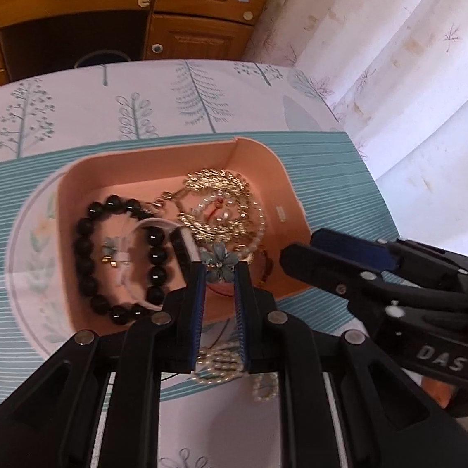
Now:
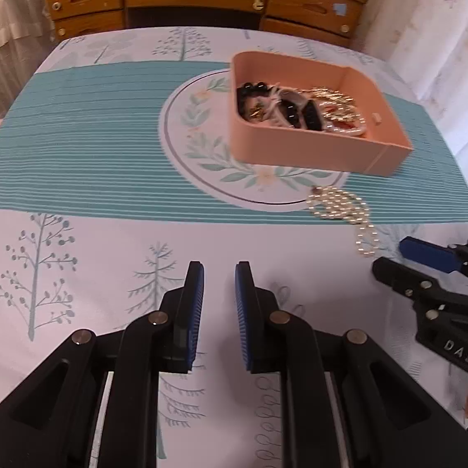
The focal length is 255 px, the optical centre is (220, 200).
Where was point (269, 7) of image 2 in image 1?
[157, 2]
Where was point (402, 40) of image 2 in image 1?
[320, 32]
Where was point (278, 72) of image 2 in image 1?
[137, 169]
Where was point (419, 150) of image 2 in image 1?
[339, 217]
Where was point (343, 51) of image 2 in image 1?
[241, 69]
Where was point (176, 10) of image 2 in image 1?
[52, 21]
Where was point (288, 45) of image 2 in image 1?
[162, 81]
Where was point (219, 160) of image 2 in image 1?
hidden
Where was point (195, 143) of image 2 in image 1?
[50, 320]
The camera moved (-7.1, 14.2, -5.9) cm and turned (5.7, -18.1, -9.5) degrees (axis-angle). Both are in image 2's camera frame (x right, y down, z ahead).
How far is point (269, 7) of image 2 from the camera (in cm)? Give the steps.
Match in image 1: (157, 2)
Lens distortion: too large to triangulate
Estimated depth ≈ 67.7 cm
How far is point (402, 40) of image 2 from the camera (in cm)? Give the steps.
Match in image 1: (320, 32)
Lens distortion: too large to triangulate
Estimated depth ≈ 45.0 cm
